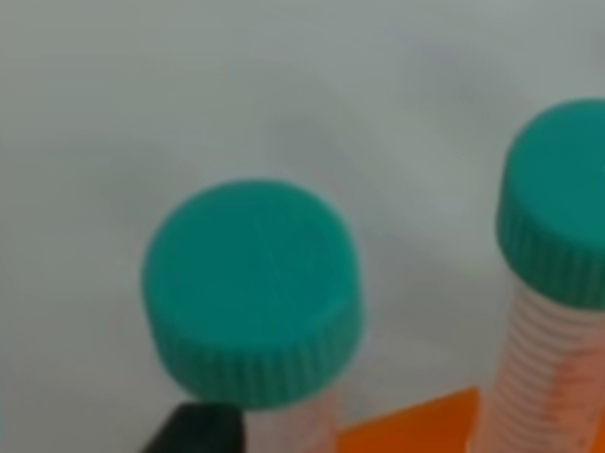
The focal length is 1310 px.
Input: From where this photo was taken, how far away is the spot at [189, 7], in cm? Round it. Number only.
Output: 30
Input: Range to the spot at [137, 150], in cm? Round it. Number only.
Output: 28
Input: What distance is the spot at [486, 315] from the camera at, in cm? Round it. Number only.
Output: 25
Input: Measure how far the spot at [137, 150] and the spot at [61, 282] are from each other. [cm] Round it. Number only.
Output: 4
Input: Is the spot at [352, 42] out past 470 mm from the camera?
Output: no
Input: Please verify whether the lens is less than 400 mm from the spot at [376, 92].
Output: yes
